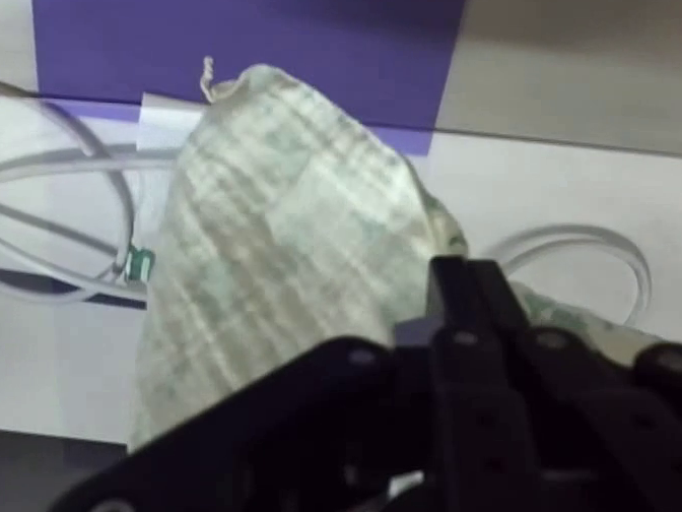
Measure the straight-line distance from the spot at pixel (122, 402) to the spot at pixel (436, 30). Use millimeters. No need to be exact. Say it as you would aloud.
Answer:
four hundred two millimetres
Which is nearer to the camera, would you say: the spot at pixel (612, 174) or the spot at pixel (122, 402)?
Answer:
the spot at pixel (612, 174)
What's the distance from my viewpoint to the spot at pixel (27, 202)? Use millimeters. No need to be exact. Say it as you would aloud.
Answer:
five hundred sixteen millimetres
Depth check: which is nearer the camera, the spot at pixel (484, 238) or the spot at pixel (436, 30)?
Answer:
the spot at pixel (436, 30)
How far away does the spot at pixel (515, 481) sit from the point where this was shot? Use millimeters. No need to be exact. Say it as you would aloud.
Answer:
eighty-seven millimetres
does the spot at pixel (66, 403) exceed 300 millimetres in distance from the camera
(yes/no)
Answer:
yes
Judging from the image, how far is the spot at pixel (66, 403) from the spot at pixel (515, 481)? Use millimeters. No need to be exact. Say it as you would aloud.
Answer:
six hundred nine millimetres
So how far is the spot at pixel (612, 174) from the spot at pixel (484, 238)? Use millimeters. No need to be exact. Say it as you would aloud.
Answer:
one hundred millimetres
